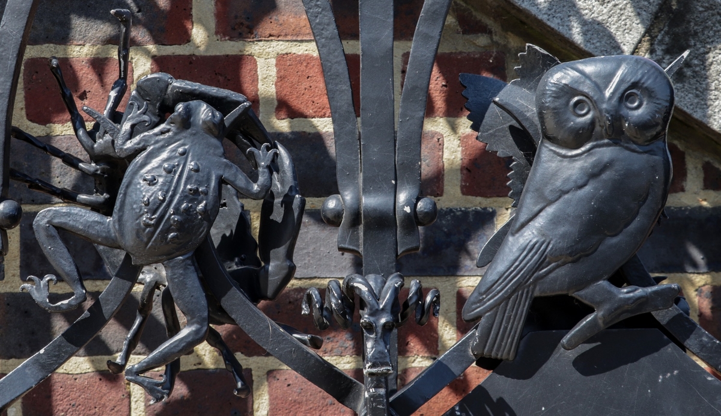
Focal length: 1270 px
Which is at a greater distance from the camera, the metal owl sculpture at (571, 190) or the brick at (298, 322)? The brick
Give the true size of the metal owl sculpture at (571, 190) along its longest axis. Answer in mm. 241 mm
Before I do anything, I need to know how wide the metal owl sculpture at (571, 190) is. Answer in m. 0.149 m
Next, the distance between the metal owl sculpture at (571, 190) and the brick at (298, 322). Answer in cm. 39.1 cm
